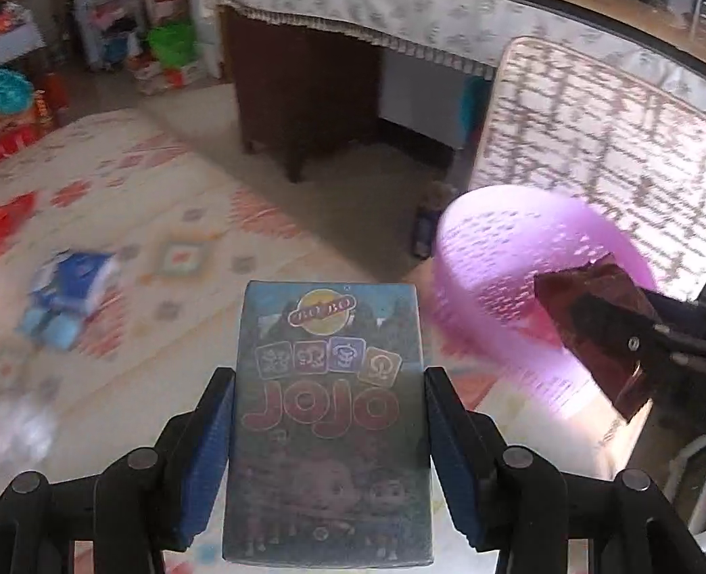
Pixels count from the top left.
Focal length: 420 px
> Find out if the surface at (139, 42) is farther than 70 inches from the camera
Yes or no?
yes
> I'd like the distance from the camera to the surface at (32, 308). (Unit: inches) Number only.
10.5
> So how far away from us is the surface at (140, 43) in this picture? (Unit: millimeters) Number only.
2876
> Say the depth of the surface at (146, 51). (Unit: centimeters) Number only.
278.1
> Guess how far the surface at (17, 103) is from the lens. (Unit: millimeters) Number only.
1582
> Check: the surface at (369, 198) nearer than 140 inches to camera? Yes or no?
yes
